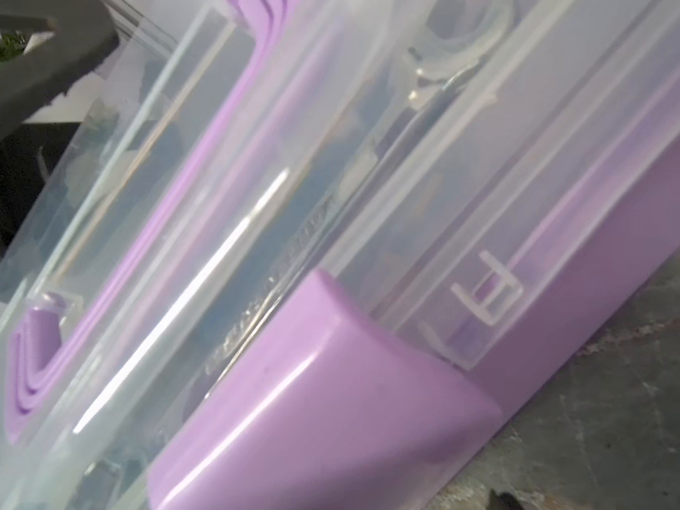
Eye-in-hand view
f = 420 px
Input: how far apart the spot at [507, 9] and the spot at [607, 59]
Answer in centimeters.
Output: roughly 1.9 cm
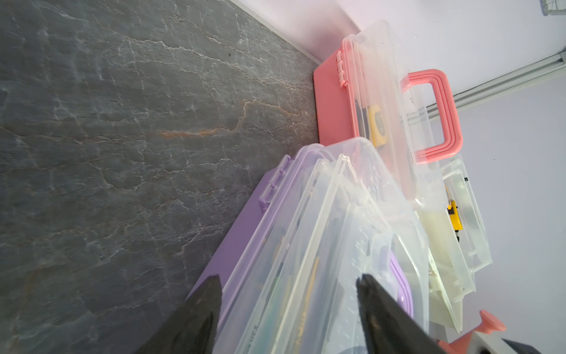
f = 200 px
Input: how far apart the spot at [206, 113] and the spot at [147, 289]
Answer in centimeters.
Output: roughly 15.3 cm
